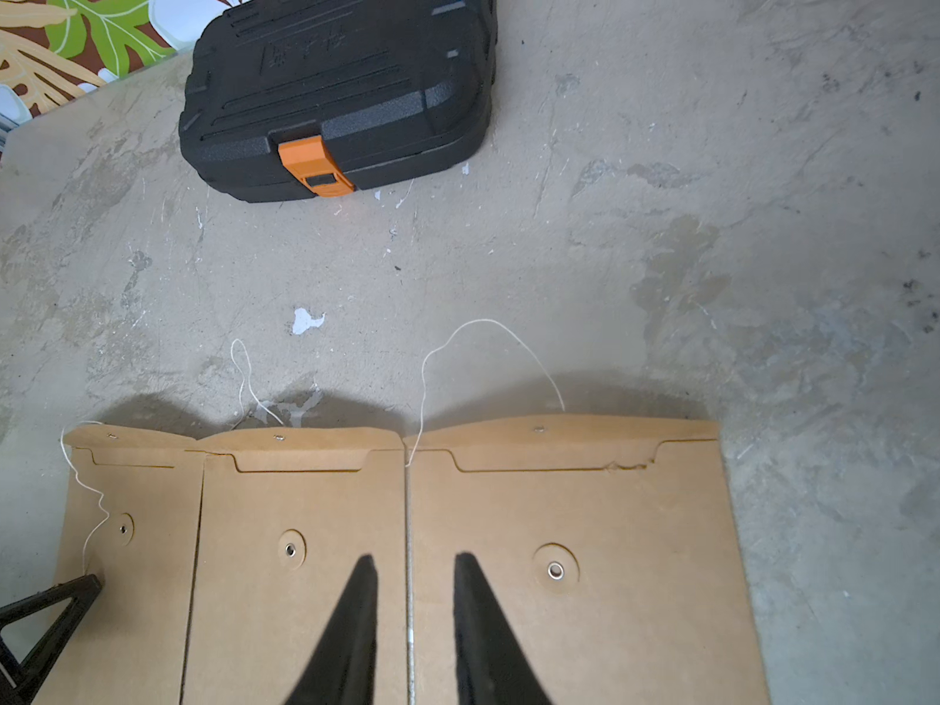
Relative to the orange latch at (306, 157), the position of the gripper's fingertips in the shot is lower.
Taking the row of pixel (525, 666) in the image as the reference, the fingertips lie above it.
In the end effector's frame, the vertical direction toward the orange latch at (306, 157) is up.
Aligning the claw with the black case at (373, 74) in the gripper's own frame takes 2.8 cm to the left and 12.3 cm up.
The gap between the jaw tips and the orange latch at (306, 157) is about 27.2 cm.
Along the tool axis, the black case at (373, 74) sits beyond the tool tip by 24.1 cm.
